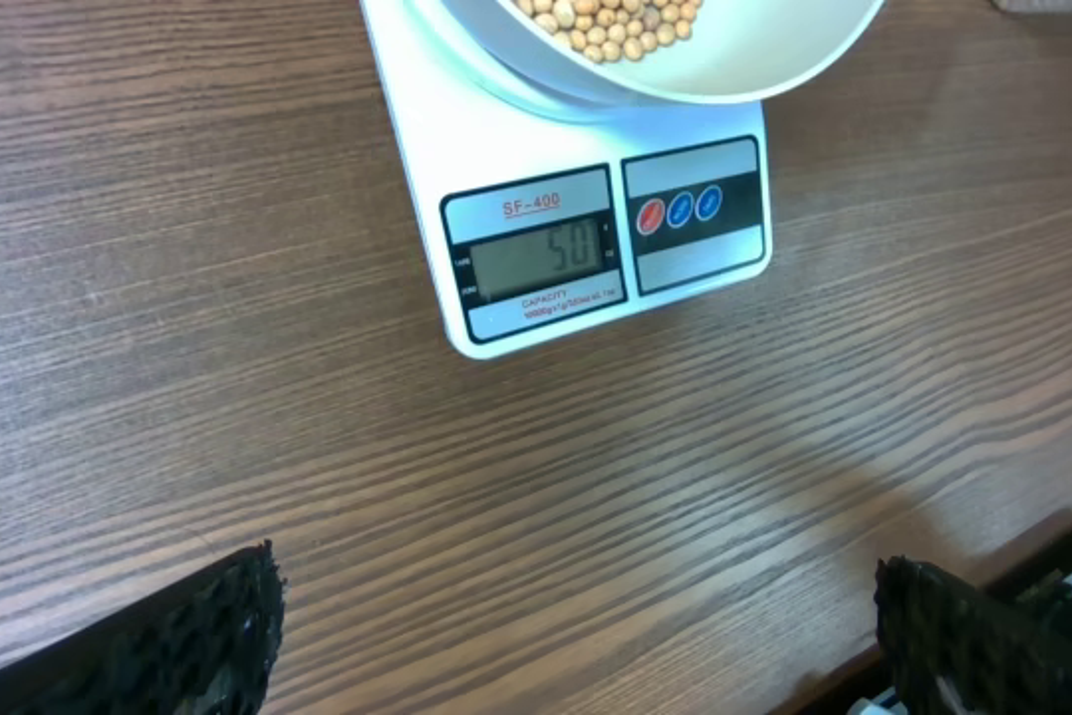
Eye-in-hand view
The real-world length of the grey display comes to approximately 51 millimetres.
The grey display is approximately 20 millimetres in width.
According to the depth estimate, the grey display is 242 millimetres from the camera.
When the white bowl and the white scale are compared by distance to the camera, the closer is the white bowl.
